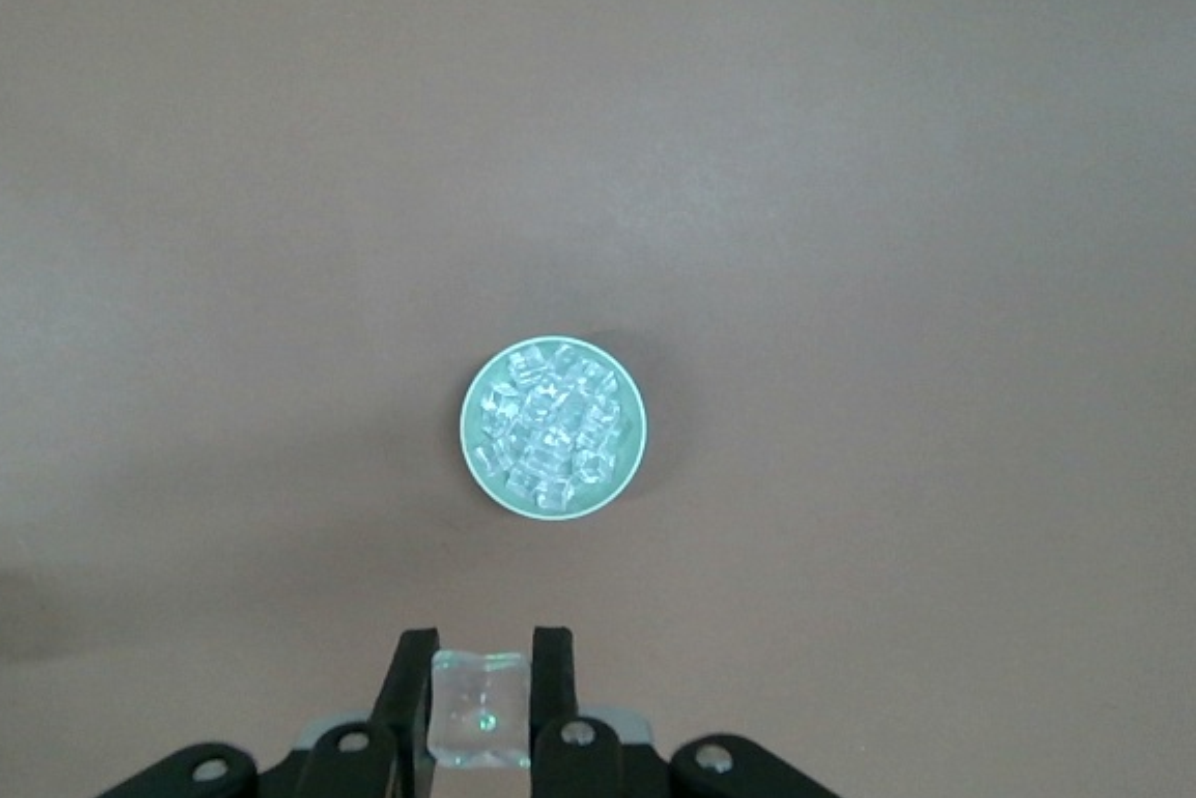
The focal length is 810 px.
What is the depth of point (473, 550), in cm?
64.4
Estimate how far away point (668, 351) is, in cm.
61.9
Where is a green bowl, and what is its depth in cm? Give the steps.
Pixel: (554, 428)
Opposite edges: (461, 429), (647, 429)
Span in pixels = 647 - 461 = 186 px
Actual span ≈ 13.4 cm
Depth = focal length * actual span / span in pixels = 810 * 13.4 / 186 = 58.4 cm
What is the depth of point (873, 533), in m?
0.63
